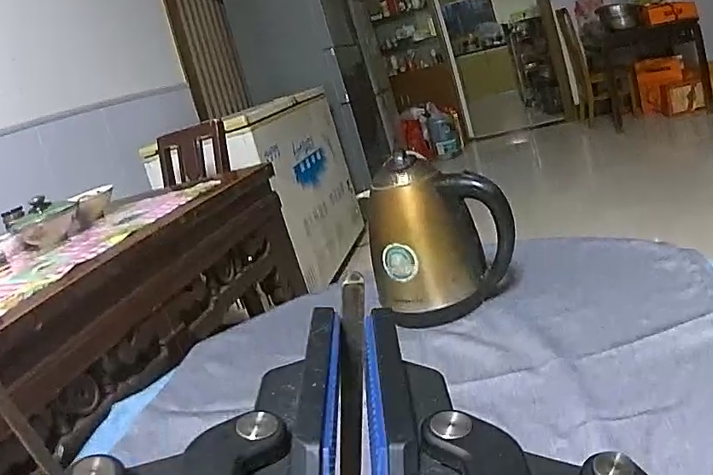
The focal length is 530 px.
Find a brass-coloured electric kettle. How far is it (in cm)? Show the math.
Pixel: (433, 275)
Edge pixels: (435, 168), (451, 319)
Size in pixels = sqrt((451 - 435)^2 + (319 - 168)^2) = 152 px
Physical size: about 20.4 cm
Depth = focal length * physical size / size in pixels = 530 * 20.4 / 152 = 71.1 cm
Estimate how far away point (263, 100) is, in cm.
330.1
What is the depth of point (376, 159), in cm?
345.4
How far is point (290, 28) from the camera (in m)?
3.126
